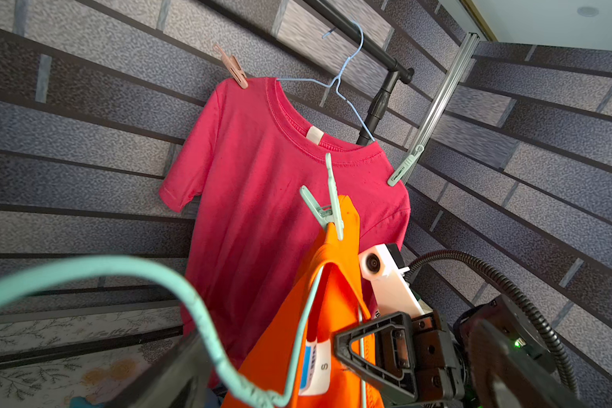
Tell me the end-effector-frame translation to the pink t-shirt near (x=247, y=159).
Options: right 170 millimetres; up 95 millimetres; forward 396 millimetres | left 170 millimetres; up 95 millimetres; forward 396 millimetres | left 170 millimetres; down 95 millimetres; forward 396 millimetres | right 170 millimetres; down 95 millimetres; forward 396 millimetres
left 170 millimetres; down 95 millimetres; forward 396 millimetres
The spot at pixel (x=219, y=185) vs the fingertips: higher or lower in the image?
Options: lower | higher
higher
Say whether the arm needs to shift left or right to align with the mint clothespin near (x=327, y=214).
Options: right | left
left
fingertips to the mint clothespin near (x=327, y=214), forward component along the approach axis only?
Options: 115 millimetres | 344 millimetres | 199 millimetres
199 millimetres
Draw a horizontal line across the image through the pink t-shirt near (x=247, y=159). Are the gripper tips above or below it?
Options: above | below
below
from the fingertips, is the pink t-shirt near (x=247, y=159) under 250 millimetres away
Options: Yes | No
No
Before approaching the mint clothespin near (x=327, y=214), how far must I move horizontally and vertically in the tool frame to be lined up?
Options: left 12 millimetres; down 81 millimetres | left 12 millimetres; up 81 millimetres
left 12 millimetres; down 81 millimetres
